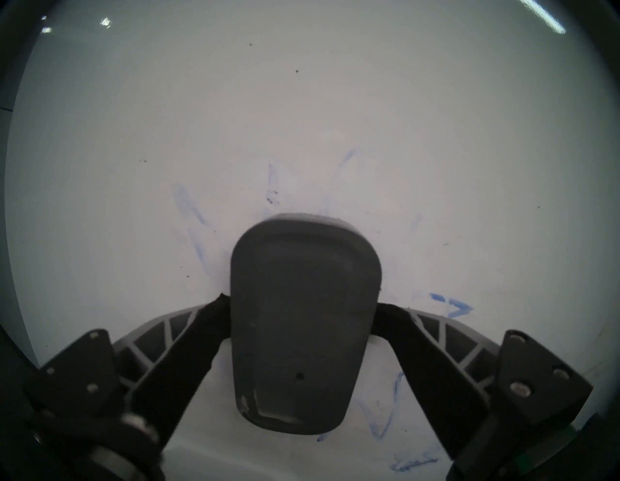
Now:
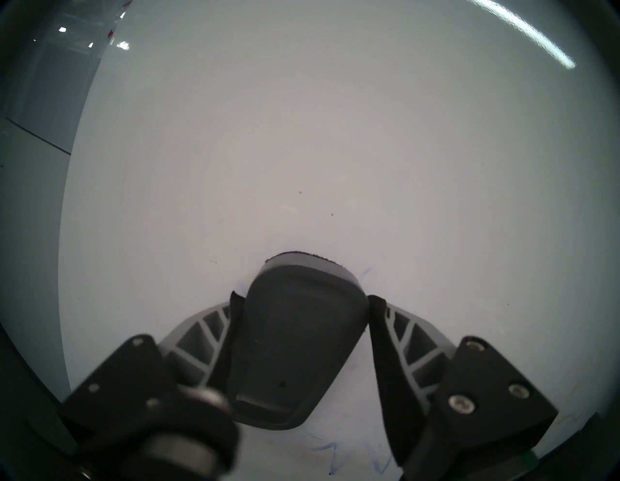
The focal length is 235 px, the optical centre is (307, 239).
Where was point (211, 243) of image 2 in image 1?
[137, 134]
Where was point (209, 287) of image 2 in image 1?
[140, 199]
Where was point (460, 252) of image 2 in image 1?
[478, 125]
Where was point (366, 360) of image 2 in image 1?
hidden
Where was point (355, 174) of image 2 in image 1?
[327, 14]
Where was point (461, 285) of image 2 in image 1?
[481, 174]
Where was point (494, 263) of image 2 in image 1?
[521, 145]
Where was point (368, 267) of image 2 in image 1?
[352, 147]
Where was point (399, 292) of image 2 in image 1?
[398, 185]
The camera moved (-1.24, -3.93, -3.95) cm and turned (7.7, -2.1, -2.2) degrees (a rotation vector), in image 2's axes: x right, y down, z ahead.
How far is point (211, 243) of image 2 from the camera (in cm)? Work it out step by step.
Same point in image 1: (137, 134)
Lens distortion: too large to triangulate
Depth by eye ≈ 14.3 cm
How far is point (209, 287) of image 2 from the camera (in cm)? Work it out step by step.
Same point in image 1: (140, 199)
Lens distortion: too large to triangulate
Depth by eye ≈ 14.9 cm
